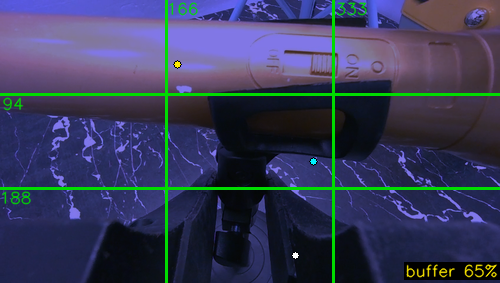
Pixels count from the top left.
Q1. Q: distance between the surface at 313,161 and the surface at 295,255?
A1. 0.286 m

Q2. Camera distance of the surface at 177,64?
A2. 0.065 m

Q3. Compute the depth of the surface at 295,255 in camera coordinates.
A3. 0.058 m

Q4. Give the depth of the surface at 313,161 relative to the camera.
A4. 0.334 m

